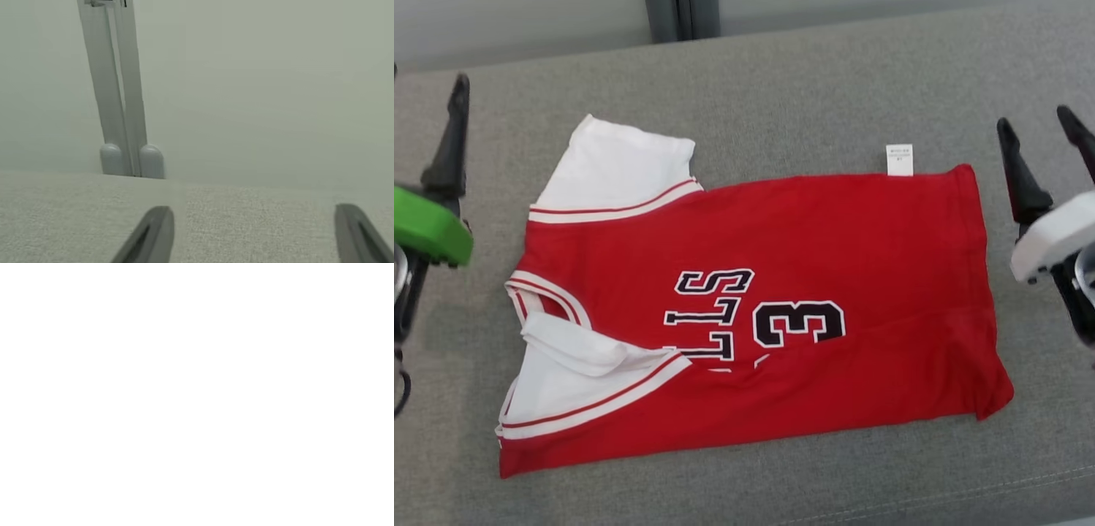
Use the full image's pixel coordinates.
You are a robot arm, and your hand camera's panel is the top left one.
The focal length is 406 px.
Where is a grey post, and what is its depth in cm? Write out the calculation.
Location: (102, 31)
Opposite edges: (83, 39), (136, 30)
Span in pixels = √((136 − 83)² + (39 − 30)²) = 54 px
Physical span ≈ 8.3 cm
Distance from the camera = focal length × physical span ÷ span in pixels = 406 × 8.3 ÷ 54 = 62.4 cm
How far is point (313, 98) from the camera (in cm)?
63.1
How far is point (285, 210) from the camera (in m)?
0.375
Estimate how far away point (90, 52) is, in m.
0.622
